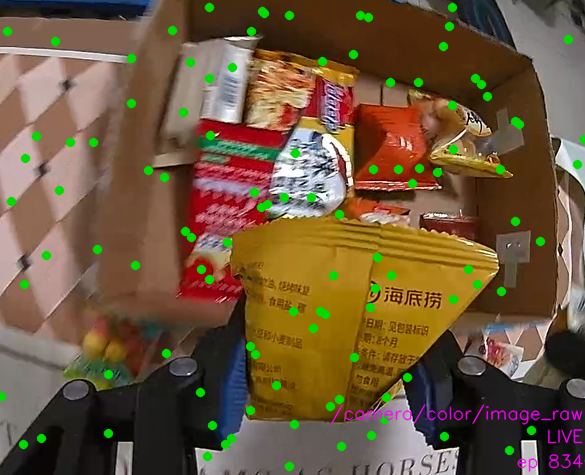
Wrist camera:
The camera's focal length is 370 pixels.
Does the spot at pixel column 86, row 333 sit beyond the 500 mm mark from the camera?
No
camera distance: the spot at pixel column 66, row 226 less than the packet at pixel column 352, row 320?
No
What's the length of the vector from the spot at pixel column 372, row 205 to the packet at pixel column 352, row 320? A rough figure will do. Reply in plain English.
About 230 mm, straight-line.
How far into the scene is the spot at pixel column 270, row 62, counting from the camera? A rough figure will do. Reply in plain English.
Around 292 mm.
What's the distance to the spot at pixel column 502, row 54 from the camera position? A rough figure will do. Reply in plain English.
Looks like 278 mm.
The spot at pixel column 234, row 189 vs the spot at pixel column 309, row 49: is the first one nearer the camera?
Yes
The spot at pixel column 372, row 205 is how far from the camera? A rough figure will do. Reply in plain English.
Somewhere near 307 mm.
